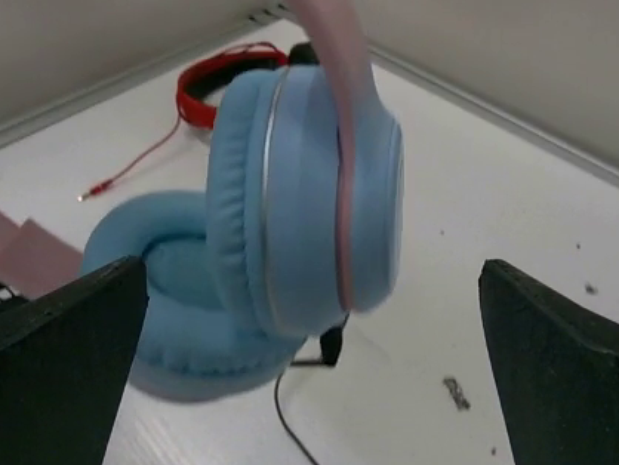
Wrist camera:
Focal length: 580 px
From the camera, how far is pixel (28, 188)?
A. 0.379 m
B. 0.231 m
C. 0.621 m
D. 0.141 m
C. 0.621 m

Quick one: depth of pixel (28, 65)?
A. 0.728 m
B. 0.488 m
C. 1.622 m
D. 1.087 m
A. 0.728 m

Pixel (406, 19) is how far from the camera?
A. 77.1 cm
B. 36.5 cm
A. 77.1 cm

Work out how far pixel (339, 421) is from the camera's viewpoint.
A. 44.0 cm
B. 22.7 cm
A. 44.0 cm

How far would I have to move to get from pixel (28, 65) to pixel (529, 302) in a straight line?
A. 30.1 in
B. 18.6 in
A. 30.1 in

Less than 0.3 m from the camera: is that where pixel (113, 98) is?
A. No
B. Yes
A. No

